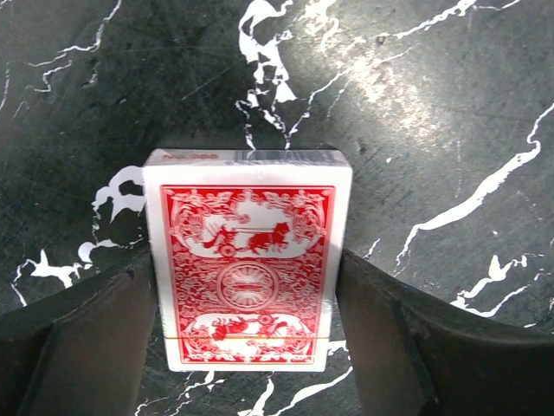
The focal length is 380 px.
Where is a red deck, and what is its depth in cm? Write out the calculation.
Position in the image: (246, 251)
Opposite edges: (154, 260), (339, 260)
Span in the image = 339 - 154 = 185 px
Real span ≈ 6.3 cm
Depth = focal length × real span / span in the image = 380 × 6.3 / 185 = 12.9 cm
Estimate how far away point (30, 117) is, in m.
0.125
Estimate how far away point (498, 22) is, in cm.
11.2
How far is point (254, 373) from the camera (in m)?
0.182
